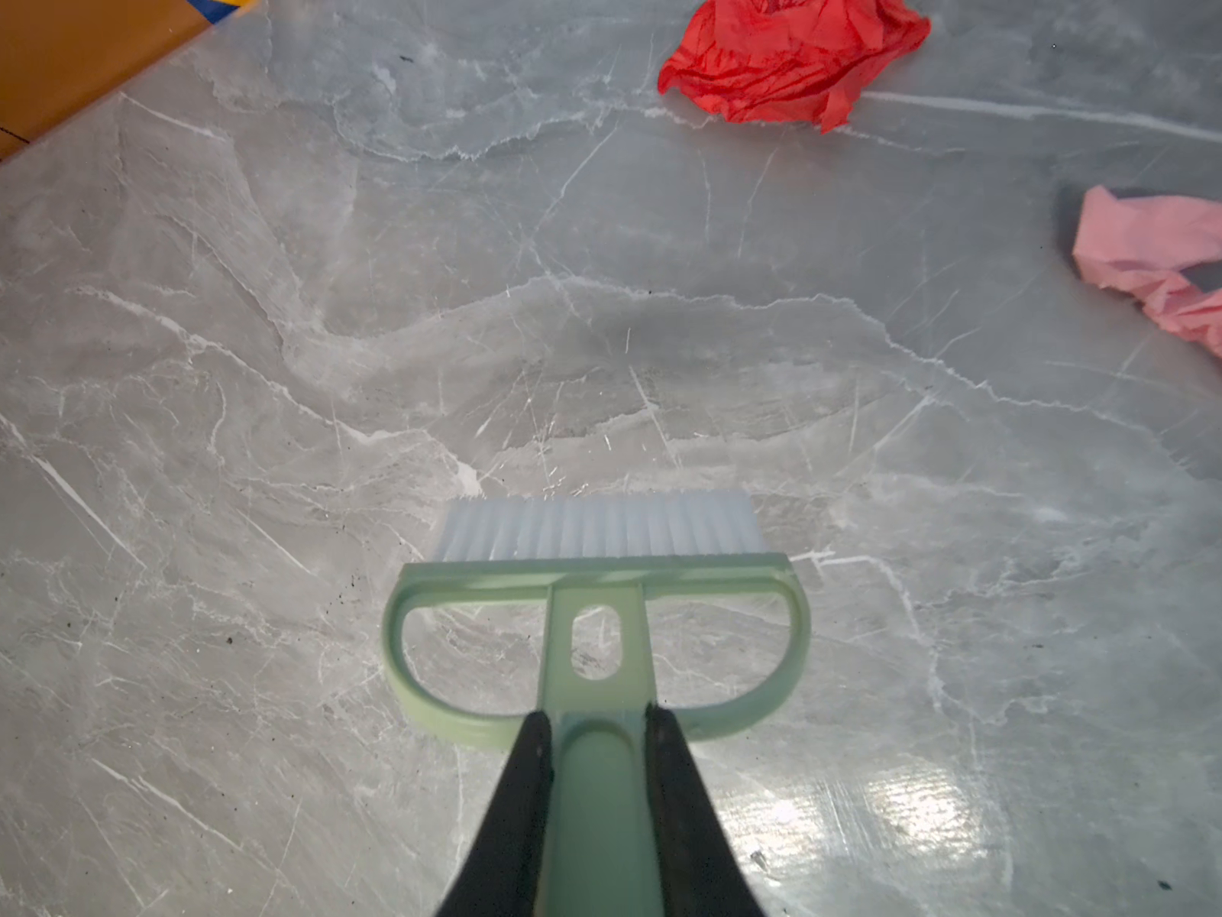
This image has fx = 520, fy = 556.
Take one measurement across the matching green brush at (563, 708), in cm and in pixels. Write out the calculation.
True size ≈ 7.5 cm
Opposite edges: (407, 713), (783, 701)
Size in pixels = √((783 - 407)² + (713 - 701)²) = 376 px
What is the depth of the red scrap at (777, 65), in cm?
22.7
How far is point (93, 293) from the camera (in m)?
0.36
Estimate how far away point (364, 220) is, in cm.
30.3
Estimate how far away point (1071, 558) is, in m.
0.20
